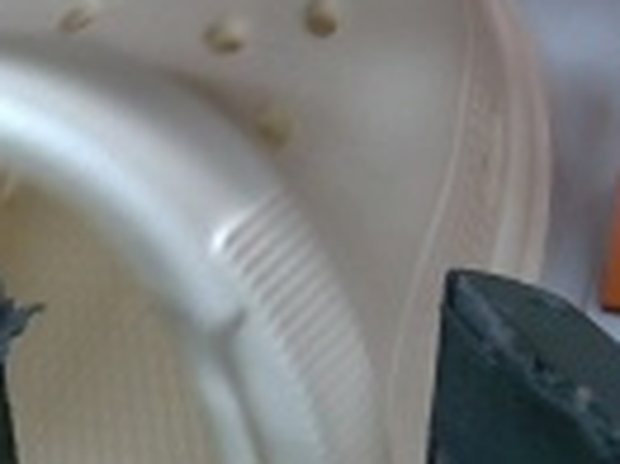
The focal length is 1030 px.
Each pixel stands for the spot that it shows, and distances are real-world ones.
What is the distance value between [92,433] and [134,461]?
0.011 metres

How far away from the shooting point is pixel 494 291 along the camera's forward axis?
100 millimetres

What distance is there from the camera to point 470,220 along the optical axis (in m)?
0.171

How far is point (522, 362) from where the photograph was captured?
0.087 metres

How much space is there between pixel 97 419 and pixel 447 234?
0.275ft

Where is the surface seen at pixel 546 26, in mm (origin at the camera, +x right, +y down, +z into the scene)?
(51, -45, 242)

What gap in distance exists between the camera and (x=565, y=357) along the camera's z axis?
0.286ft

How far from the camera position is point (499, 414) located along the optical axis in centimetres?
9.1

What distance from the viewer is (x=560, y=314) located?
97mm

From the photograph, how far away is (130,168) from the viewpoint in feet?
0.292

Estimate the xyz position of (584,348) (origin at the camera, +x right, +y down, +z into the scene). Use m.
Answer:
(0.022, 0.010, 0.089)

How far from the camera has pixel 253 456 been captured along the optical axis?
0.293 feet

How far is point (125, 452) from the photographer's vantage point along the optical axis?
203mm

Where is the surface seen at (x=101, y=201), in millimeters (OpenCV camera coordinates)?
(-18, -3, 87)
